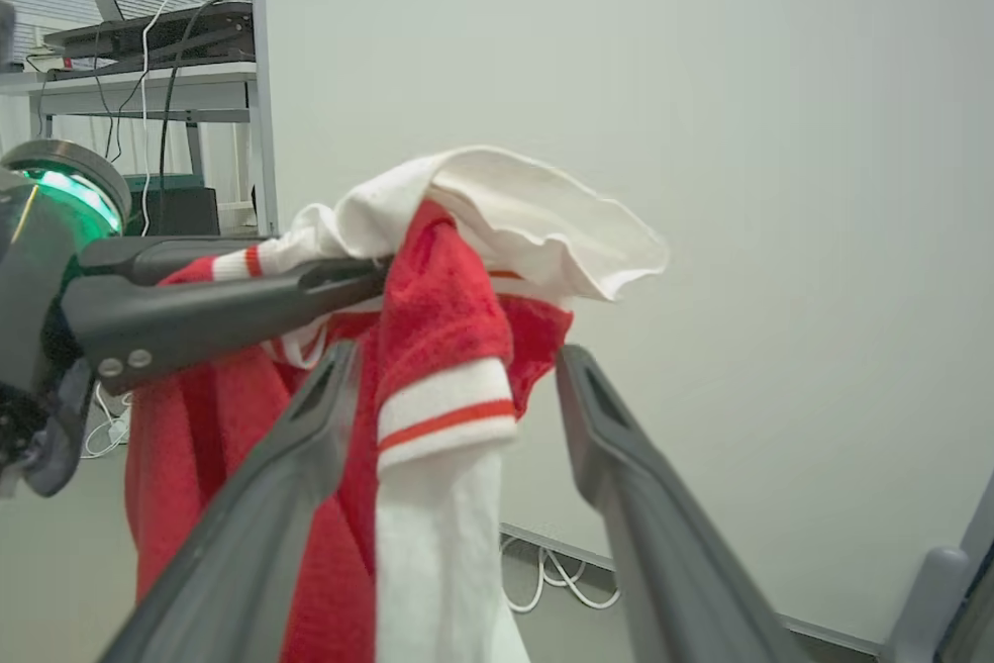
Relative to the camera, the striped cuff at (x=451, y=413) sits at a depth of 0.09 m.
